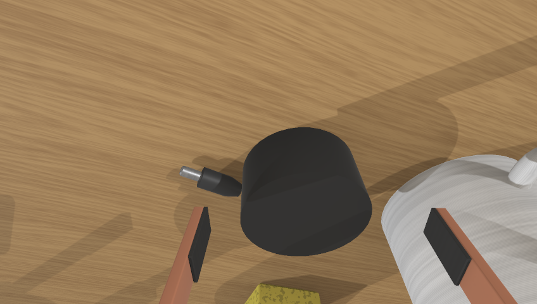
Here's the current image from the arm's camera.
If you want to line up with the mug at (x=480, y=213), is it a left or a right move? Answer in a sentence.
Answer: For alignment with the mug at (x=480, y=213), the direction of travel is right.
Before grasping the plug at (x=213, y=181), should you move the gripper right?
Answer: no
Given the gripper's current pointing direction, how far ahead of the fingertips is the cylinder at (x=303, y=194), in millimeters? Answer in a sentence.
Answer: Along the tool axis, the cylinder at (x=303, y=194) sits beyond the tool tip by 11 millimeters.
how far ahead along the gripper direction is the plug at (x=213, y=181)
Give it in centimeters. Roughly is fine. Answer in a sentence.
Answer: The forward offset of the plug at (x=213, y=181) from the gripper's fingertips along the gripper's axis is 3 centimeters.
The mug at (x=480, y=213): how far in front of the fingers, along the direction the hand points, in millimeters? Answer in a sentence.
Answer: The gripper's remaining advance to be level with the mug at (x=480, y=213) is 15 millimeters.
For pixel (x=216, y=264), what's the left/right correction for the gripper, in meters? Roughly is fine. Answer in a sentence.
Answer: Lining my fingers up with pixel (x=216, y=264) takes a sideways move of 0.06 meters left.
